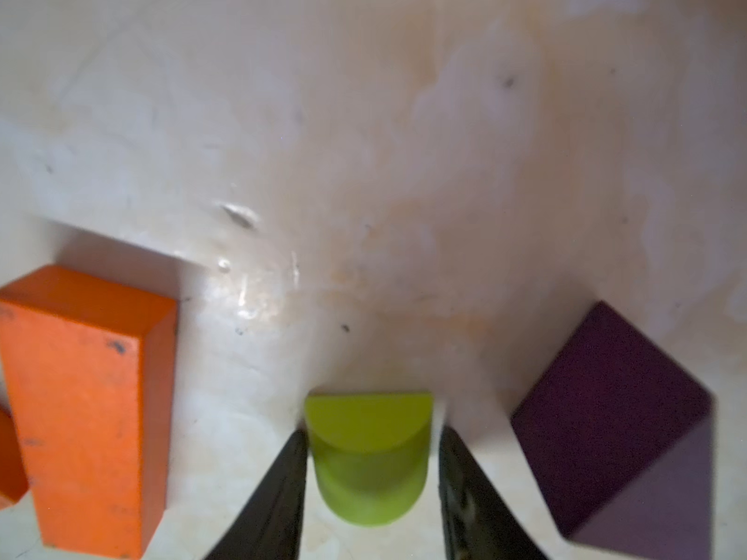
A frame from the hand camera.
Can the hand, opened 5 cm, get around the lime-green rounded stub?
Answer: Yes
At what distance from the camera does the purple triangle appear? Give it in cm. A rough figure will do.
Answer: 7 cm
